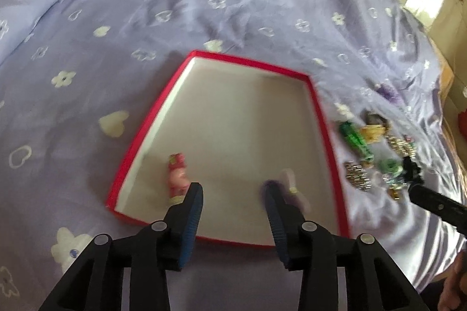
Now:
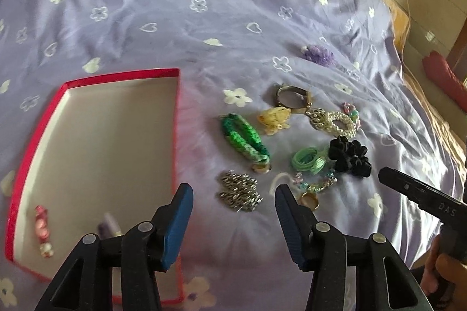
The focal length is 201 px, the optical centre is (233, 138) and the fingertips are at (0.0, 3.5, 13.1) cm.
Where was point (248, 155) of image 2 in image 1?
[360, 152]
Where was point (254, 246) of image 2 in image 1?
[370, 214]
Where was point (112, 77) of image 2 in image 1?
[245, 62]
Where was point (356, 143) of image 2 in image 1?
[415, 164]
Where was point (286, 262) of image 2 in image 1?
[388, 228]
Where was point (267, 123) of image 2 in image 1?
[367, 135]
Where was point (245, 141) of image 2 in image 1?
[358, 143]
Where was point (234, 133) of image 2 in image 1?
[351, 135]
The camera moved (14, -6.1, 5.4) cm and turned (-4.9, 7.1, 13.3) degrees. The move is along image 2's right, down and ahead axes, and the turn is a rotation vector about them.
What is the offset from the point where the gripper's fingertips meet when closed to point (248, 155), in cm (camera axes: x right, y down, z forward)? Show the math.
In image 1: (360, 152)
Lens distortion: too large to triangulate
Estimated depth ~ 22.5 cm
Right of the camera = (x - centre x) * depth / focal length = (248 - 233) * 22.5 / 201 = 1.7 cm
Down from the camera = (y - centre y) * depth / focal length = (155 - 138) * 22.5 / 201 = 1.9 cm
From the fingertips = (right, down, depth) - fingertips = (1.7, 1.9, 22.5) - (0.0, 3.5, 13.1) = (1.7, -1.6, 9.4) cm
Between the fingers? no
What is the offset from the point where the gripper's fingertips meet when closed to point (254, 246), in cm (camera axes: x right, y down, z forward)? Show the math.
In image 1: (370, 214)
Lens distortion: too large to triangulate
Estimated depth ~ 16.5 cm
Right of the camera ~ 1.9 cm
Down from the camera ~ 10.0 cm
From the fingertips = (right, down, depth) - fingertips = (1.9, 10.0, 16.5) - (0.0, 3.5, 13.1) = (1.9, 6.5, 3.4) cm
Between the fingers? no
